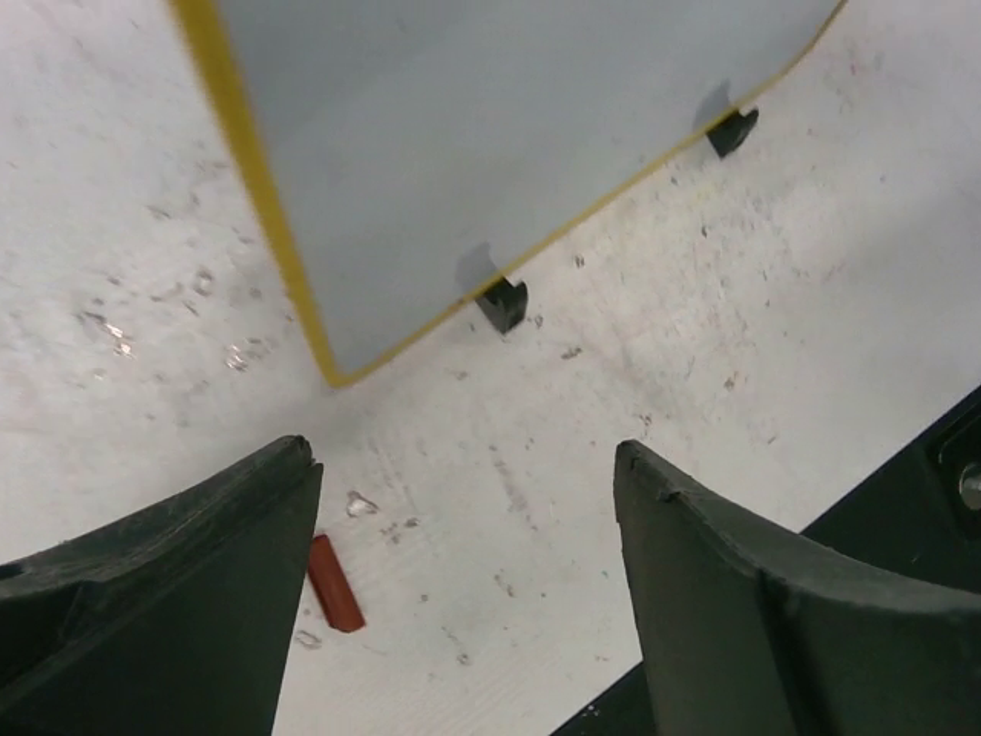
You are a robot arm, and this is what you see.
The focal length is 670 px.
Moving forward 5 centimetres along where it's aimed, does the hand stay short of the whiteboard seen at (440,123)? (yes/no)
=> yes
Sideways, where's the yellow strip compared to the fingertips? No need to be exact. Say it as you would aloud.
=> four centimetres to the left
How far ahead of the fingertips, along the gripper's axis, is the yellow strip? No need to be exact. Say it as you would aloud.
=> two centimetres
